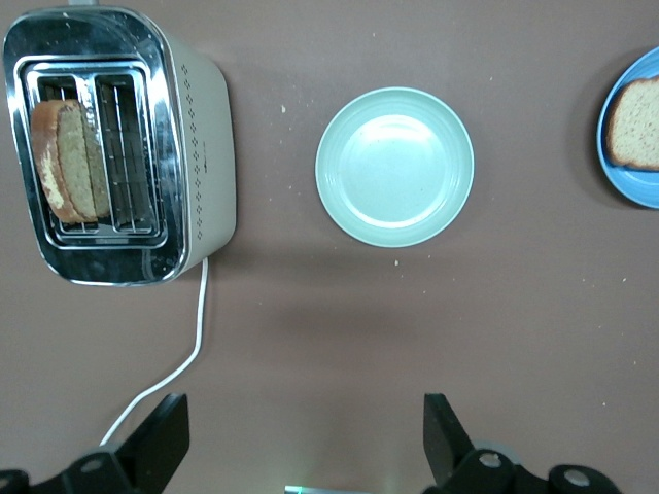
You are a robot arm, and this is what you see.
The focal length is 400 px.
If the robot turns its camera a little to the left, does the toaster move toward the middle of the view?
Yes

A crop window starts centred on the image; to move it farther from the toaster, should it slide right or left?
Right

